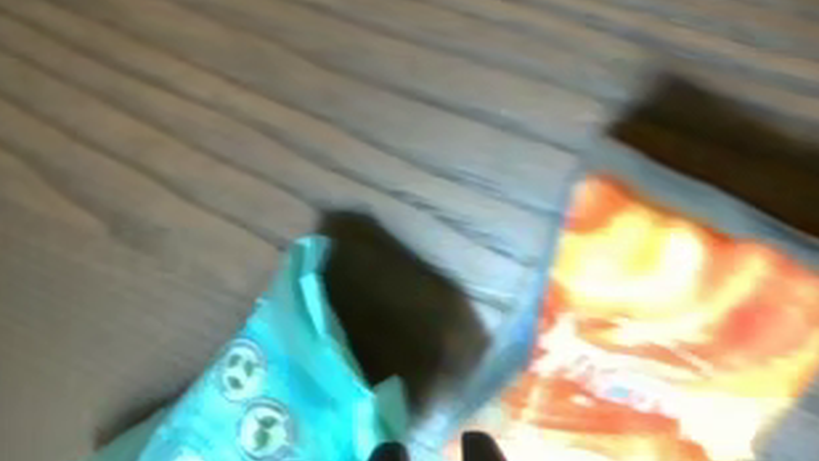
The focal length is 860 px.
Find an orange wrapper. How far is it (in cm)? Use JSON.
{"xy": [685, 327], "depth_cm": 15.1}
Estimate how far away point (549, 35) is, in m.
0.177
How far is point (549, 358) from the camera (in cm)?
15.9
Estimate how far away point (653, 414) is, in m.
0.156
